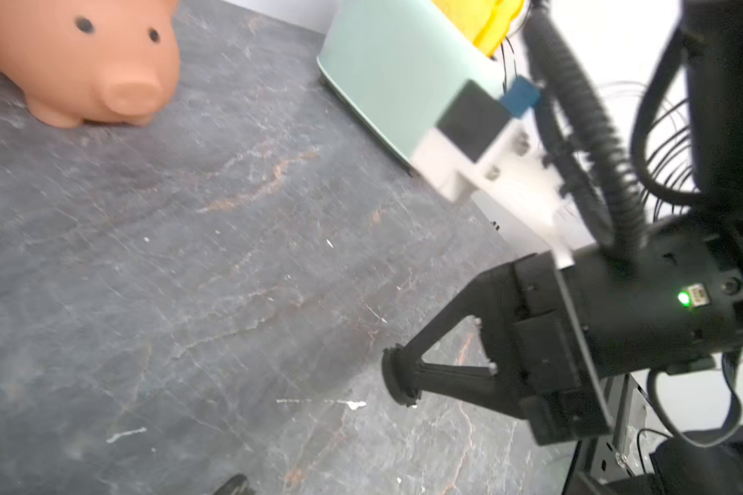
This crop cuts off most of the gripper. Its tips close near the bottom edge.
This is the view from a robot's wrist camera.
Looking at this wrist-camera photo, should the end effector go up or down to be pointed right at the pink pig near [80, 42]? Return JSON.

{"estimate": "up"}

What's the approach-axis offset to the pink pig near [80, 42] from the fingertips? I need it in centimeters. Round it. Return JSON.

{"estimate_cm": 18}

How far must the arm move sideways so the gripper is aligned with the pink pig near [80, 42]? I need it in centimeters. Round it. Return JSON. Positive means right.

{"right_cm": -19}

